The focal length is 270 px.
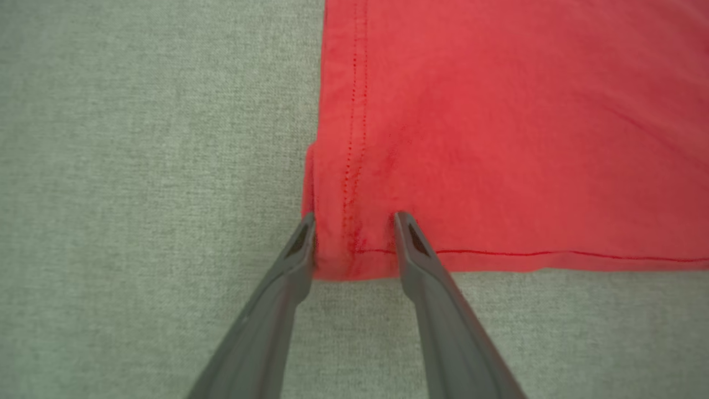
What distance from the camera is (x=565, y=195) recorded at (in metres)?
0.11

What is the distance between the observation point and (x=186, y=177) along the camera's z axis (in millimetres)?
101

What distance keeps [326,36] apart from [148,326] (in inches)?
5.16

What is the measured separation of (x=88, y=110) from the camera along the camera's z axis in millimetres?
106

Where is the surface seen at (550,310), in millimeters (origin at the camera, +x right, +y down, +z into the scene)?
(76, 45, 100)

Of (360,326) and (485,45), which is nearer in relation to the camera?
(360,326)

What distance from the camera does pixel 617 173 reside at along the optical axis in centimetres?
11.1

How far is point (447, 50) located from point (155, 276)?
148 mm

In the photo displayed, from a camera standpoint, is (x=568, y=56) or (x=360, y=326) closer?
(x=360, y=326)

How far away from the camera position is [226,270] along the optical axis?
0.10 meters

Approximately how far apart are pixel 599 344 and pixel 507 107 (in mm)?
102

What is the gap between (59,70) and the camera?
11.0 cm

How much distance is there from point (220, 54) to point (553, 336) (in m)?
0.17

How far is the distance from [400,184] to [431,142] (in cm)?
2.3

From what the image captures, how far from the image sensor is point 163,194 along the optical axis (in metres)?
0.10

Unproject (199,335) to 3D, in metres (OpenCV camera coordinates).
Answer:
(-0.053, 0.051, 0.093)

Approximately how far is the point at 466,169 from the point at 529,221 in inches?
1.25

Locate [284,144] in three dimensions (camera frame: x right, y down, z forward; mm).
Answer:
(-26, -18, 105)

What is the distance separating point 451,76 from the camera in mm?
116

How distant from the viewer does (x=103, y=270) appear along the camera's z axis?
95 millimetres
